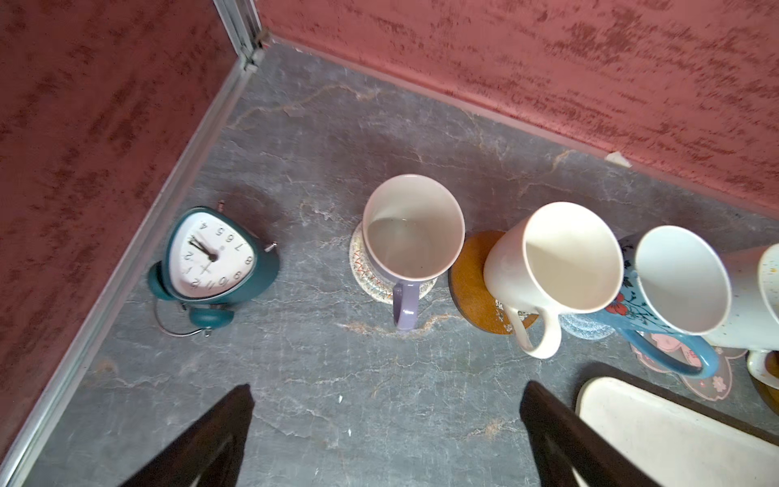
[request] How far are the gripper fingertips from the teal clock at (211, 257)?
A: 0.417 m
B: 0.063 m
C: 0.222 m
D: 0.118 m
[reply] C: 0.222 m
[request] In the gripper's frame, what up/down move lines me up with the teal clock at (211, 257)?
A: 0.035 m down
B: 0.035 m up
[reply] A: 0.035 m down
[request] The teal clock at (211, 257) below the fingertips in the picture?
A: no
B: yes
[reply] A: no
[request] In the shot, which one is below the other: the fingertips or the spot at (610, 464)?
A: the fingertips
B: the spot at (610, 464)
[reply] B: the spot at (610, 464)
